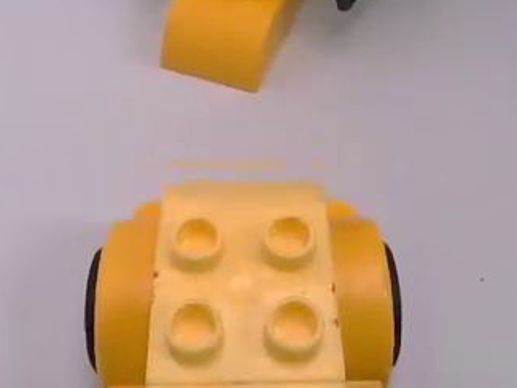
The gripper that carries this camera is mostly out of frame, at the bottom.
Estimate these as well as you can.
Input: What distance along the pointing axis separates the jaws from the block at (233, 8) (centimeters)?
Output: 11.5 cm.
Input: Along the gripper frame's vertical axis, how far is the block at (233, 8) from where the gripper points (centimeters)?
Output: 2.8 cm up.
